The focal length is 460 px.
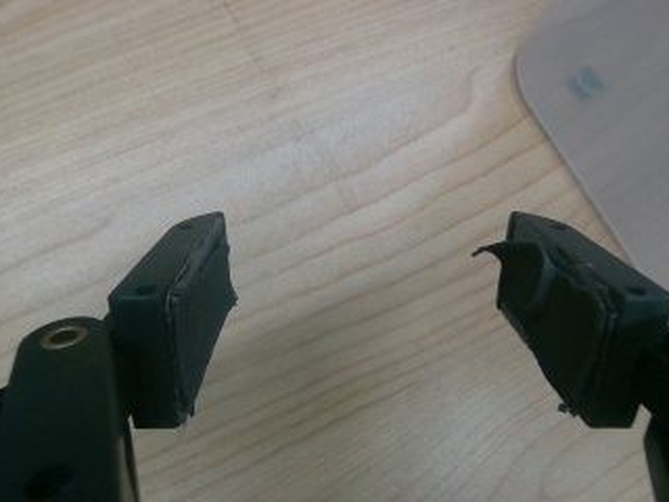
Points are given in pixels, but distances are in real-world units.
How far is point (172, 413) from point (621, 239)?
0.486 ft

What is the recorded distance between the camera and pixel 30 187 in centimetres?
13.8

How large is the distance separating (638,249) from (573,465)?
0.073m

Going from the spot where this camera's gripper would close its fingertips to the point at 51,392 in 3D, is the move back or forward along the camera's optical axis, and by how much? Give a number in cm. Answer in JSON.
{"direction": "back", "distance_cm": 5.2}

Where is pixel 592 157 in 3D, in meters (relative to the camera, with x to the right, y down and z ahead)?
(0.091, -0.033, 0.159)

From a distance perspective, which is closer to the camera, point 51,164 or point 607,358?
point 607,358

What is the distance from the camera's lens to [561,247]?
0.085 m

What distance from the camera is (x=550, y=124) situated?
0.526 feet

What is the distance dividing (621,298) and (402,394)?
7.5 centimetres

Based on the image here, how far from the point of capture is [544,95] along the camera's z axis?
0.536 feet

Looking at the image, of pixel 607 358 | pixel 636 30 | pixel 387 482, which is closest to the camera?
pixel 607 358

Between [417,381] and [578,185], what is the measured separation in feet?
0.289

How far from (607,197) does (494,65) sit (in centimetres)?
6.2

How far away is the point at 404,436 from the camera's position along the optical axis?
13.0 cm

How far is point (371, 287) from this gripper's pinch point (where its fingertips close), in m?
0.030

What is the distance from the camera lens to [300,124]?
6.00 inches

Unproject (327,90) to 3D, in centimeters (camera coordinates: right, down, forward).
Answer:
(-0.3, -5.5, 15.7)

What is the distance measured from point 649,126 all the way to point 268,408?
16.5 cm

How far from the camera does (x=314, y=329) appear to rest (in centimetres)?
13.5

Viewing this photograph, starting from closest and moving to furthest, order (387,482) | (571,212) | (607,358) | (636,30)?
(607,358)
(387,482)
(571,212)
(636,30)

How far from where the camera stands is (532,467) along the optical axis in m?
0.130

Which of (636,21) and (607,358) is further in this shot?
(636,21)

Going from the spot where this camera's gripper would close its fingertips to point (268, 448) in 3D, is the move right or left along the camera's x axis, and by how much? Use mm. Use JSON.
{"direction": "left", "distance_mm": 28}

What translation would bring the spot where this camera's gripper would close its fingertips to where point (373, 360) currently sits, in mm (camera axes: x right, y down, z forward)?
(2, 30, 23)

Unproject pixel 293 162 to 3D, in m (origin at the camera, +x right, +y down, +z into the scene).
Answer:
(-0.013, -0.029, 0.149)

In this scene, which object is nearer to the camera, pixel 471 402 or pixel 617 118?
pixel 471 402

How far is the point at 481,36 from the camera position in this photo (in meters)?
0.169
